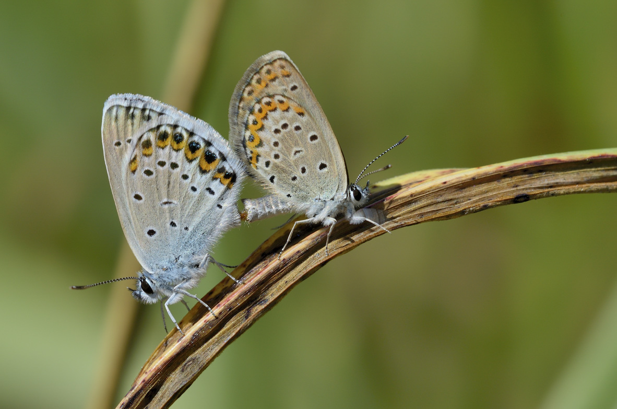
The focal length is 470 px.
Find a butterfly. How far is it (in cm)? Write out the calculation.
Location: (168, 194)
Edge pixels: (153, 100), (182, 333)
Span in pixels = √((182 − 153)² + (333 − 100)²) = 235 px
Actual span ≈ 1.8 cm
Distance = focal length × actual span / span in pixels = 470 × 1.8 / 235 = 3.6 cm
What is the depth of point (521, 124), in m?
0.034
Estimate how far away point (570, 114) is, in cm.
3.2
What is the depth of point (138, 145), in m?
0.035
